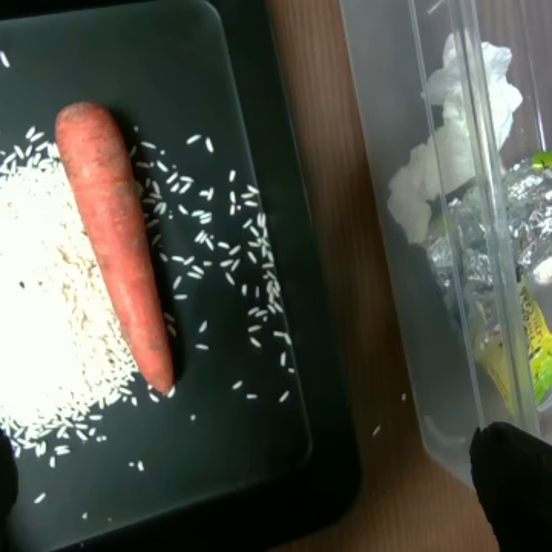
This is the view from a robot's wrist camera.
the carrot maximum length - 13.7 centimetres
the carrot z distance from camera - 21.5 centimetres
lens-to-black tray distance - 26.7 centimetres
